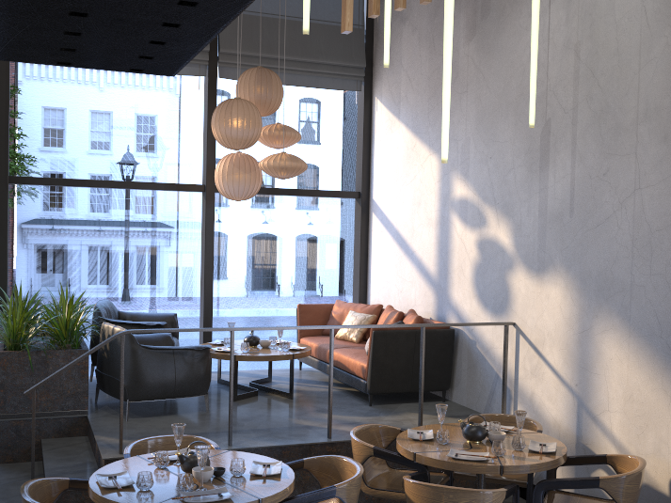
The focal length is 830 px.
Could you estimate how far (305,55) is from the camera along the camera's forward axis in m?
9.35

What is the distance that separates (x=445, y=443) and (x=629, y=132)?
7.89ft

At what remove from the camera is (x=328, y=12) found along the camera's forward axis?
31.2ft

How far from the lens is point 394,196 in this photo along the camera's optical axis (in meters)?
9.07

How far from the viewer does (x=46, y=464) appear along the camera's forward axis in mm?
6072

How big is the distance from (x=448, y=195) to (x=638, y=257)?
2699 mm

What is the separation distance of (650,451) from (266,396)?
3682 mm

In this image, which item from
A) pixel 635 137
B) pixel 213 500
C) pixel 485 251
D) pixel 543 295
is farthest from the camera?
pixel 485 251

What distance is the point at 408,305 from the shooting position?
8.69 m

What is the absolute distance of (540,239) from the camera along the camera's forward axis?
6.49 meters

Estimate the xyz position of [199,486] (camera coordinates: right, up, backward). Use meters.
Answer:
(-0.71, -1.23, -4.36)

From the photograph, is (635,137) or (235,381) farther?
(235,381)

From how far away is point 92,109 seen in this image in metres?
25.1

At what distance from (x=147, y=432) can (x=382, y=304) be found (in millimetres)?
3629

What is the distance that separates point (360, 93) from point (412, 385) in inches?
149

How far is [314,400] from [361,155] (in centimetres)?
323

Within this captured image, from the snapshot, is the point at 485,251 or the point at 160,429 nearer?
the point at 160,429

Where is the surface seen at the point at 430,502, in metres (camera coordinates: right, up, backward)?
(0.51, -1.35, -4.46)

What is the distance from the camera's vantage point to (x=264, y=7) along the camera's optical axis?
364 inches

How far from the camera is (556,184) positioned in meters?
6.31

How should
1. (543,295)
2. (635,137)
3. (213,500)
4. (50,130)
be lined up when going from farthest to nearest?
1. (50,130)
2. (543,295)
3. (635,137)
4. (213,500)

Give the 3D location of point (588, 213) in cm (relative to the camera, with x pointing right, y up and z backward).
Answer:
(182, 27, -595)
